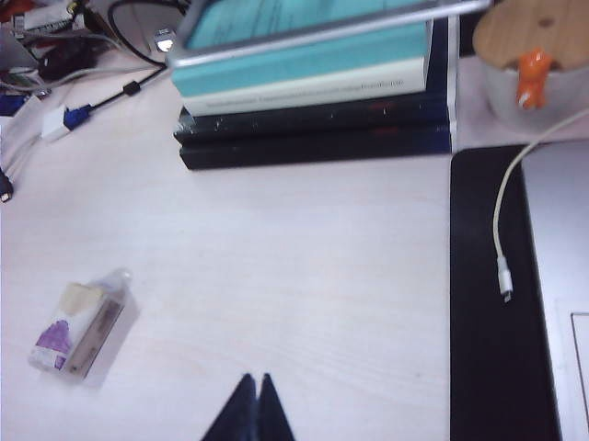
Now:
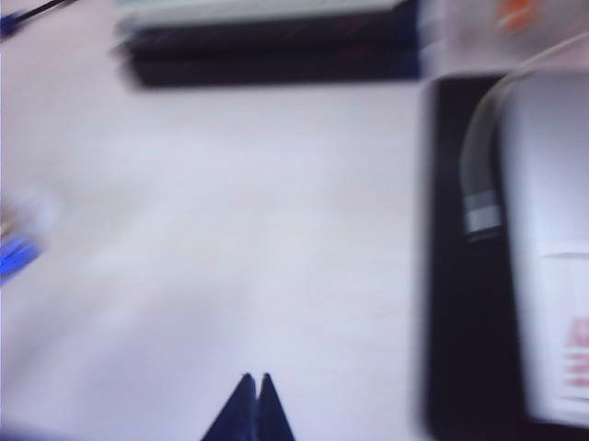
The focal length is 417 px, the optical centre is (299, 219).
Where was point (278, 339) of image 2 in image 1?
[323, 396]
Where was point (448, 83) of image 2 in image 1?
[472, 154]
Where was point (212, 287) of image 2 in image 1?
[260, 345]
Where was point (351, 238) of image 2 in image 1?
[388, 298]
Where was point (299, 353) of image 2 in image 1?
[343, 409]
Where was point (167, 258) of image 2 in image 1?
[220, 318]
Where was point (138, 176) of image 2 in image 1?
[194, 244]
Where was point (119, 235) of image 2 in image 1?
[176, 297]
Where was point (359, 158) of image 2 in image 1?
[393, 223]
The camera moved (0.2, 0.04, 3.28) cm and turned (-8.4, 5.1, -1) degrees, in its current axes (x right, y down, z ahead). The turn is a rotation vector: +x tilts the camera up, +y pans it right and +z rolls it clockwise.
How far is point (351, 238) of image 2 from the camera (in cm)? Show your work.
In image 1: (388, 298)
Lens distortion: small
Without the rotation = (388, 298) rotated by (8.4, -5.1, 1) degrees = (348, 236)
Shift in x = 348 − 351 = -3 px, too small to triangulate
Depth by eye ≈ 30.2 cm
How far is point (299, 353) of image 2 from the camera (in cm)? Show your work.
In image 1: (343, 409)
Lens distortion: small
Without the rotation = (343, 409) rotated by (8.4, -5.1, 1) degrees = (302, 339)
Shift in y = 339 − 353 = -14 px
Pixels from centre = 339 − 219 = 120 px
Depth = (focal length × move down − pixels from centre × move ahead) ÷ shift = (417 × 0.04 − 120 × 3.28) ÷ (-14) = (16.68 − 393.6) ÷ (-14) = -376.92 ÷ (-14) = 26.9 cm
